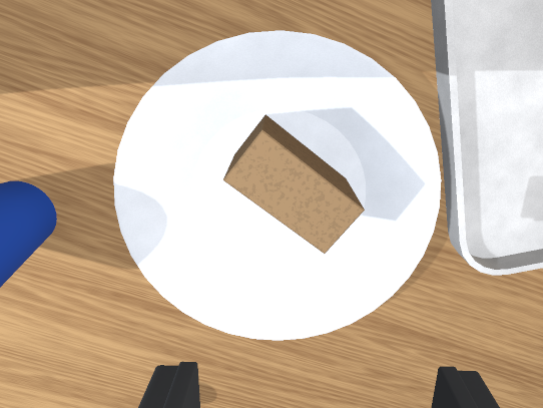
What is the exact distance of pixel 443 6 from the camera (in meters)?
0.23

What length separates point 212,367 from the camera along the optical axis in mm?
344

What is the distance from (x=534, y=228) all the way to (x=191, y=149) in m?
0.26

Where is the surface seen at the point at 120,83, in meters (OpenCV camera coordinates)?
(-0.100, -0.080, 0.264)

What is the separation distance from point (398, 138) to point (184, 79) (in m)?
0.14

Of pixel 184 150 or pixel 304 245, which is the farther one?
pixel 304 245

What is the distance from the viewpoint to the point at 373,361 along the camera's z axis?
341 mm

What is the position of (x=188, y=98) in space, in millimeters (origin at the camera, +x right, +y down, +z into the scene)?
(-53, -67, 252)

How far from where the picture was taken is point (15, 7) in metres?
0.25

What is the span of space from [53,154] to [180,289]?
13.0cm

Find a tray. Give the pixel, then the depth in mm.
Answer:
[524, 106], 262 mm

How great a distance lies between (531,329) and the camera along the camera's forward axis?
1.078 feet

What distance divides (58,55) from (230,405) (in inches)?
12.26

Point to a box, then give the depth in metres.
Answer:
(294, 184), 0.215 metres

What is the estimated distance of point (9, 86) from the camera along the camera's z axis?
266 millimetres

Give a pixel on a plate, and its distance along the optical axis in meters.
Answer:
(233, 237), 0.297 meters

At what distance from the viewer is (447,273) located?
1.019 feet

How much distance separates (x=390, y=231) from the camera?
0.935 feet
